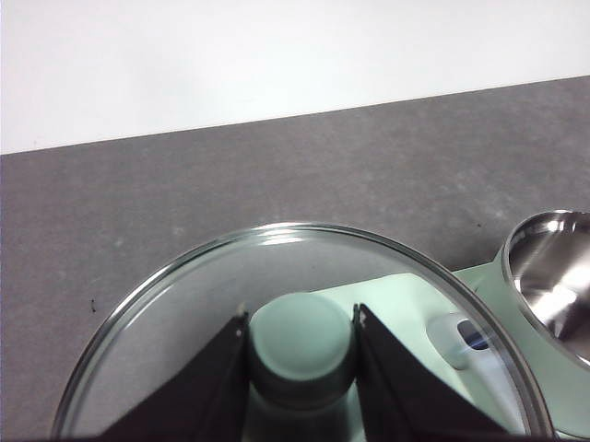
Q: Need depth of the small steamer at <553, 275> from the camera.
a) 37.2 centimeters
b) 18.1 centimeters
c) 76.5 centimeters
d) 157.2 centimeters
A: a
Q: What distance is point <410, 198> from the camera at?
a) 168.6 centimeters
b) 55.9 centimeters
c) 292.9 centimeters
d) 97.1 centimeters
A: b
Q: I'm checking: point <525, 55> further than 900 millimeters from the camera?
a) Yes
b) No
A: b
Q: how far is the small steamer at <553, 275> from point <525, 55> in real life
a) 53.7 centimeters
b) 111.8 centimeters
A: a
